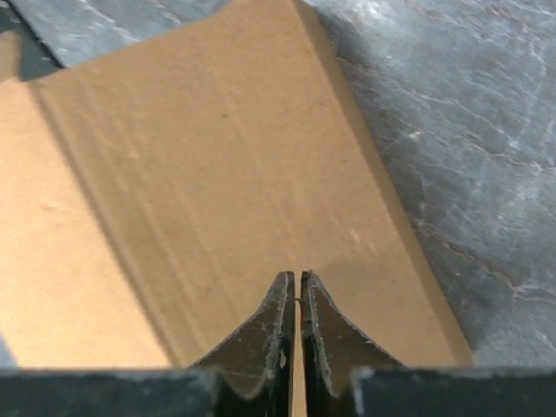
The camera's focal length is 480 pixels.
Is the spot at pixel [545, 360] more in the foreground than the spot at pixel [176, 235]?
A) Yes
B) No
B
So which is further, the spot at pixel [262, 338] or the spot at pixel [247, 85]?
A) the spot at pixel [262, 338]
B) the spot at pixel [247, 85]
B
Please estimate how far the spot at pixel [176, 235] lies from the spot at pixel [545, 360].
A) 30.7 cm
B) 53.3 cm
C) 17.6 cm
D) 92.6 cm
C
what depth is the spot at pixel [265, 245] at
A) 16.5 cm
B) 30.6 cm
A
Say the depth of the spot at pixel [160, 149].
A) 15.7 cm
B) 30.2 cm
A
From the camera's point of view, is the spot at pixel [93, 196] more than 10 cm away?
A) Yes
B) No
A
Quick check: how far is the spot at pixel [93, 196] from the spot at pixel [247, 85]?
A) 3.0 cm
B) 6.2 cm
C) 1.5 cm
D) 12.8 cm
B
